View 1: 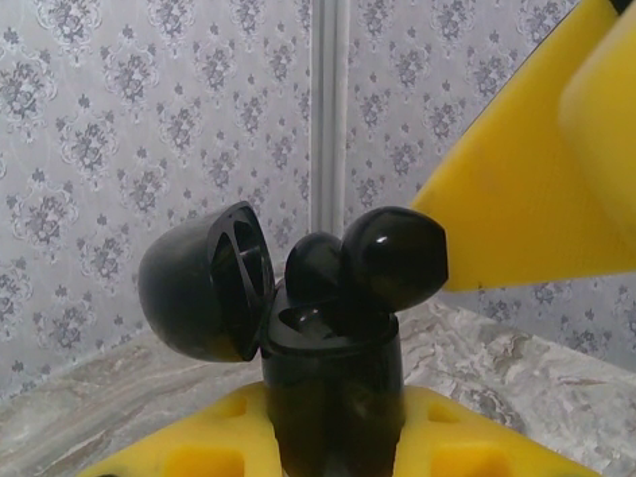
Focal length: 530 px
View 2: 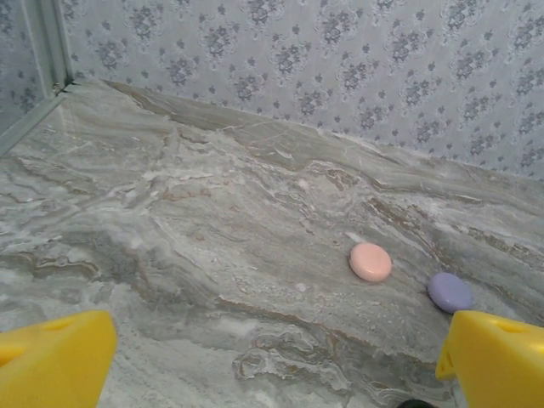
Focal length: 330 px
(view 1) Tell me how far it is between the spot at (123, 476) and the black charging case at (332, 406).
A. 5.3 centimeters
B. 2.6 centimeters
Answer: B. 2.6 centimeters
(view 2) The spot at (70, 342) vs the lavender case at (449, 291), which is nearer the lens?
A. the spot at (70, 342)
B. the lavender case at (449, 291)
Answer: A. the spot at (70, 342)
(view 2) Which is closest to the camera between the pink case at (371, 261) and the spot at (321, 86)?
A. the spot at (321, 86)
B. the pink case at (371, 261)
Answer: B. the pink case at (371, 261)
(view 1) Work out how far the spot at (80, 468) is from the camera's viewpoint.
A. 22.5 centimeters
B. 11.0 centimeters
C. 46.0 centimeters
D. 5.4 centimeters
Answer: C. 46.0 centimeters
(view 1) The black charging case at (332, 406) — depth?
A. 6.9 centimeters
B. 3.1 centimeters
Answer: A. 6.9 centimeters
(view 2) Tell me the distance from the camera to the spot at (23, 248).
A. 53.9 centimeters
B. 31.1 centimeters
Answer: B. 31.1 centimeters
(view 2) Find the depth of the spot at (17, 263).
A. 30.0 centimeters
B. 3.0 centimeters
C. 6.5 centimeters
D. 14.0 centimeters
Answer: A. 30.0 centimeters
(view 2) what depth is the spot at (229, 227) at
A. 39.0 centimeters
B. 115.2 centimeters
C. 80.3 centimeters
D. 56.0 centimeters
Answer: A. 39.0 centimeters
